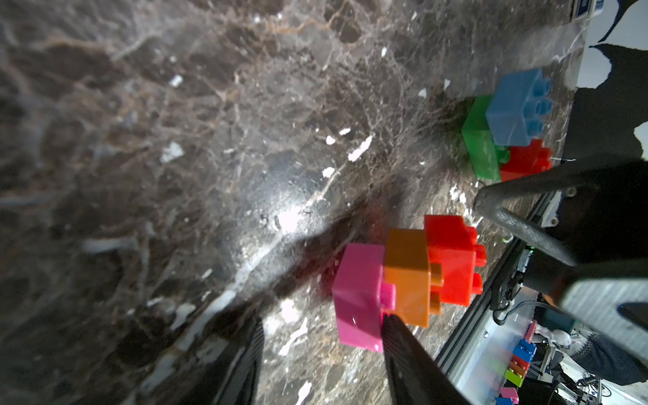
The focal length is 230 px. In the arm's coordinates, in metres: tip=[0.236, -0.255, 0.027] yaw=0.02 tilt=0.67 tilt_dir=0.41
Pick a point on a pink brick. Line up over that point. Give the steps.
Pink brick: pixel (357, 297)
Where the gripper would land: (297, 303)
Error right in the picture ≈ 0.014 m
Error up in the picture ≈ 0.011 m
Picture right, in the arm's axes = (cos(yaw), sin(yaw)) = (cos(0.02), sin(0.02)) = (1.000, 0.020)
Picture up, in the arm's axes = (-sin(yaw), cos(yaw)) = (-0.020, 1.000)
Move = error right * picture right + error up * picture up = 0.014 * (1.000, 0.020) + 0.011 * (-0.020, 1.000) = (0.014, 0.011) m
New position = tip + move = (0.236, -0.255) + (0.014, 0.011) = (0.250, -0.244) m
Distance to move = sqrt(0.014^2 + 0.011^2) = 0.018 m
Lined up already (within 0.02 m)? 0.018 < 0.02, so yes
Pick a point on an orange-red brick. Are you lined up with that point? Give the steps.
Orange-red brick: pixel (452, 259)
Where the gripper would land: (297, 303)
Error right in the picture ≈ 0.060 m
Error up in the picture ≈ 0.019 m
Picture right, in the arm's axes = (cos(yaw), sin(yaw)) = (cos(0.02), sin(0.02)) = (1.000, 0.020)
Picture up, in the arm's axes = (-sin(yaw), cos(yaw)) = (-0.020, 1.000)
Move = error right * picture right + error up * picture up = 0.060 * (1.000, 0.020) + 0.019 * (-0.020, 1.000) = (0.060, 0.020) m
New position = tip + move = (0.236, -0.255) + (0.060, 0.020) = (0.296, -0.235) m
Distance to move = sqrt(0.060^2 + 0.020^2) = 0.063 m
Lined up (within 0.02 m)? 0.063 >= 0.02, so no
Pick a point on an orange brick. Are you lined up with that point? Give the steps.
Orange brick: pixel (408, 273)
Where the gripper would land: (297, 303)
Error right in the picture ≈ 0.034 m
Error up in the picture ≈ 0.018 m
Picture right, in the arm's axes = (cos(yaw), sin(yaw)) = (cos(0.02), sin(0.02)) = (1.000, 0.020)
Picture up, in the arm's axes = (-sin(yaw), cos(yaw)) = (-0.020, 1.000)
Move = error right * picture right + error up * picture up = 0.034 * (1.000, 0.020) + 0.018 * (-0.020, 1.000) = (0.034, 0.019) m
New position = tip + move = (0.236, -0.255) + (0.034, 0.019) = (0.270, -0.236) m
Distance to move = sqrt(0.034^2 + 0.019^2) = 0.039 m
Lined up (within 0.02 m)? 0.039 >= 0.02, so no
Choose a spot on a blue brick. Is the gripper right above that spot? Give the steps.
Blue brick: pixel (515, 109)
Where the gripper would land: (297, 303)
Error right in the picture ≈ 0.135 m
Error up in the picture ≈ 0.087 m
Picture right, in the arm's axes = (cos(yaw), sin(yaw)) = (cos(0.02), sin(0.02)) = (1.000, 0.020)
Picture up, in the arm's axes = (-sin(yaw), cos(yaw)) = (-0.020, 1.000)
Move = error right * picture right + error up * picture up = 0.135 * (1.000, 0.020) + 0.087 * (-0.020, 1.000) = (0.133, 0.090) m
New position = tip + move = (0.236, -0.255) + (0.133, 0.090) = (0.369, -0.165) m
Distance to move = sqrt(0.133^2 + 0.090^2) = 0.161 m
Lined up (within 0.02 m)? 0.161 >= 0.02, so no
